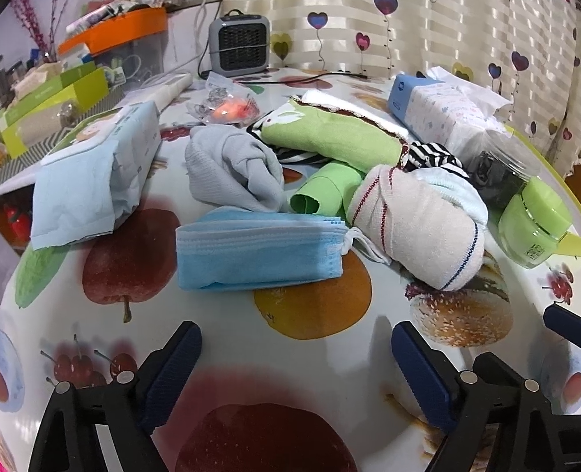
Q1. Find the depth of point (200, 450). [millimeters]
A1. Depth: 76 millimeters.

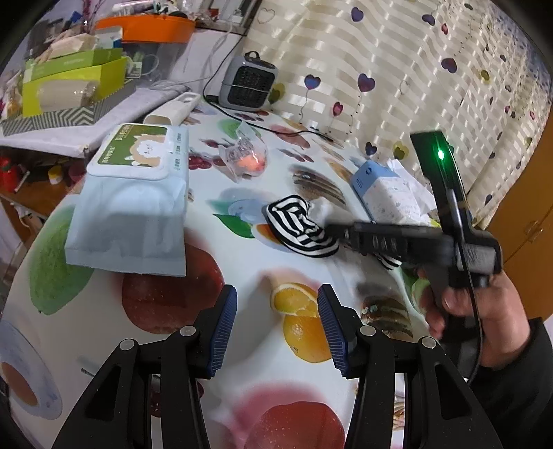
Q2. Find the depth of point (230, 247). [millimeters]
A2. Depth: 189 millimeters.

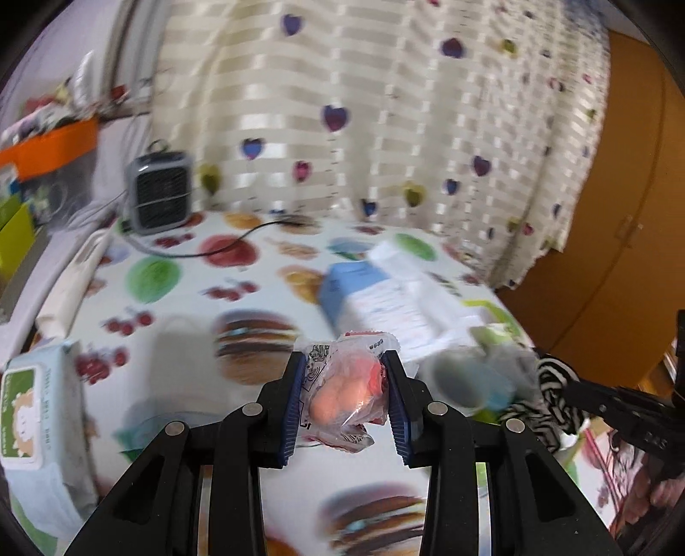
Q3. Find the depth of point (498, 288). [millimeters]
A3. Depth: 1024 millimeters.

